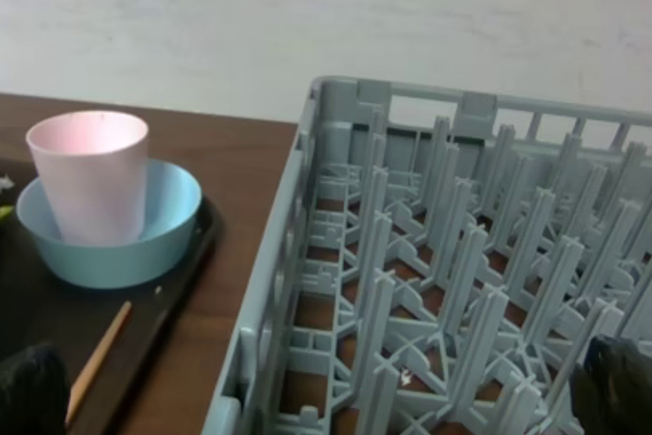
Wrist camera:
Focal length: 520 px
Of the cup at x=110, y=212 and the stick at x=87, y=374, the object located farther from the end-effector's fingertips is the cup.
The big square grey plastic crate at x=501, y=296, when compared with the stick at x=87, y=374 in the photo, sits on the right.
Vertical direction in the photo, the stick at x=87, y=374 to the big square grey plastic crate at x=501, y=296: up.
